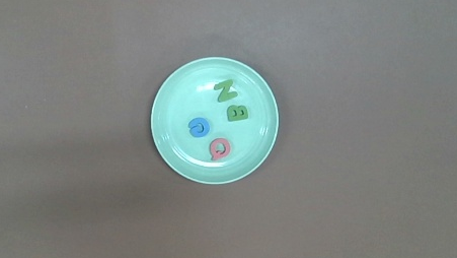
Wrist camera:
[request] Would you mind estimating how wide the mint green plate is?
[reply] 19.7 centimeters
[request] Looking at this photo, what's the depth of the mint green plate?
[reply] 62.8 centimeters
